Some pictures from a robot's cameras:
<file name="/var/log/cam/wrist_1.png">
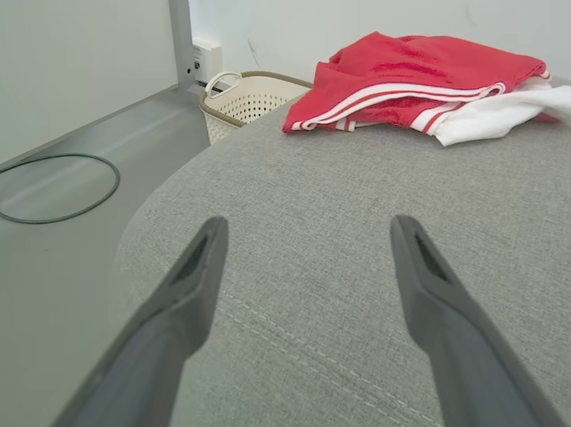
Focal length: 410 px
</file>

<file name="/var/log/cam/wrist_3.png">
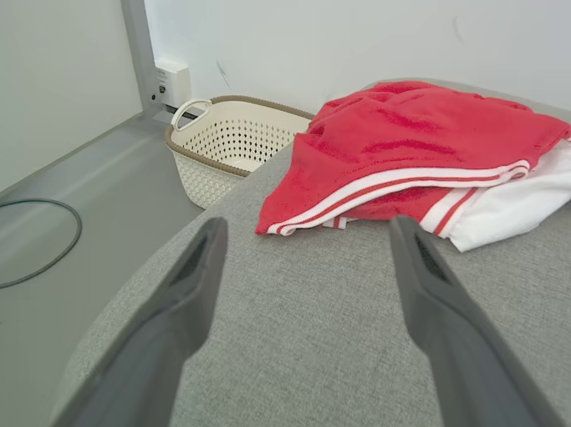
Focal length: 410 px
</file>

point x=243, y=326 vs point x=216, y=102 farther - point x=216, y=102
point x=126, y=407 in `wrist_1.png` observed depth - 2.5 inches
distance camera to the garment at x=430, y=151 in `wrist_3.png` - 9.9 inches
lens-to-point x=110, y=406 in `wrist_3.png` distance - 2.5 inches
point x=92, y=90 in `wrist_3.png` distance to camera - 29.6 inches
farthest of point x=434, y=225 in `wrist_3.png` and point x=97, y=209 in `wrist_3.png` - point x=97, y=209 in `wrist_3.png`
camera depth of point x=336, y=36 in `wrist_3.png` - 25.4 inches
